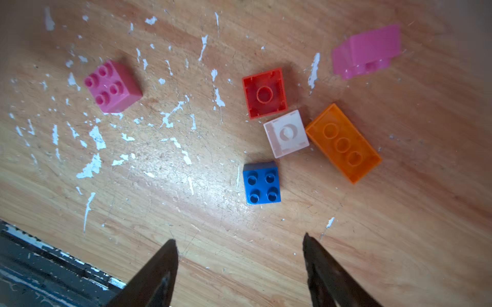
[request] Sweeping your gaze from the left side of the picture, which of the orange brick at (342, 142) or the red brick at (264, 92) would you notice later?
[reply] the orange brick
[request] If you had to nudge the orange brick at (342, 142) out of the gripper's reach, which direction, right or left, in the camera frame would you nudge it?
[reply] right
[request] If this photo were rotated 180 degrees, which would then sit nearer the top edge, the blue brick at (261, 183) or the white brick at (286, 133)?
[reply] the blue brick
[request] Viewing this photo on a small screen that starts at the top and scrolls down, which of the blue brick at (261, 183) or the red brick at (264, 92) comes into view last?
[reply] the blue brick
